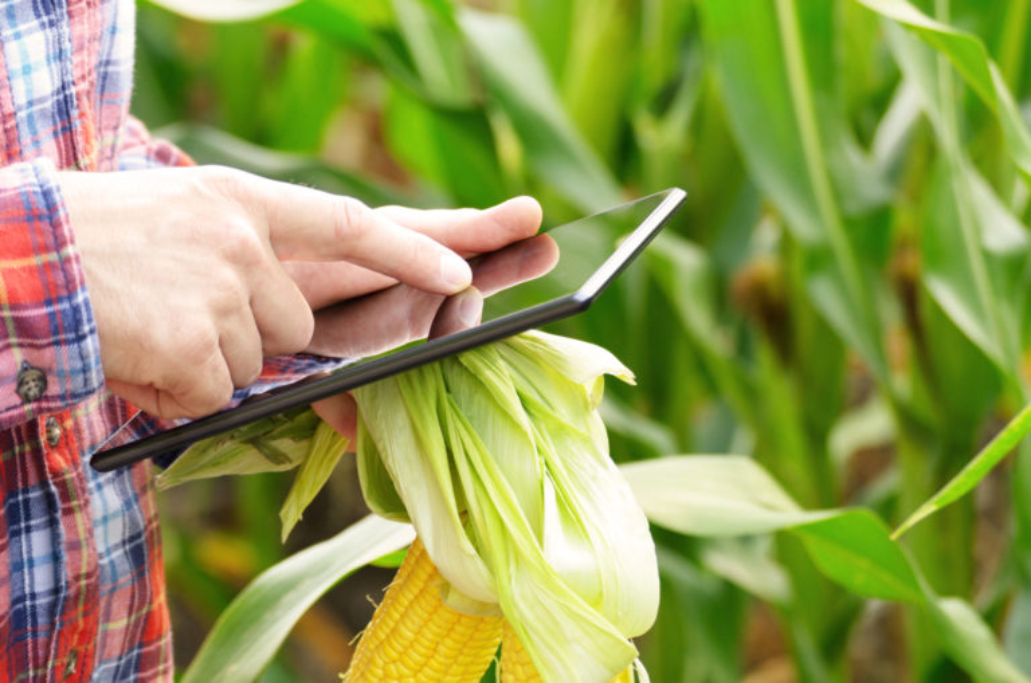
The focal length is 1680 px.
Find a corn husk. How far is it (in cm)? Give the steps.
Pixel: (518, 497)
Opposite edges: (435, 365), (626, 666)
Apparent span = √((626 - 435)² + (666 - 365)²) = 356 px
Physical span ≈ 14.5 cm
Depth = focal length · physical span / apparent span = 1680 · 14.5 / 356 = 68.4 cm
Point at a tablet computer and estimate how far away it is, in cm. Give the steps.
Pixel: (506, 313)
Opposite edges: (104, 470), (683, 196)
Apparent span = √((683 - 104)² + (470 - 196)²) = 641 px
Physical span ≈ 25.1 cm
Depth = focal length · physical span / apparent span = 1680 · 25.1 / 641 = 65.8 cm
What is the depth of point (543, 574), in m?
0.654
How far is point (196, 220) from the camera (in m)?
0.633
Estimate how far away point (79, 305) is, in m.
0.623
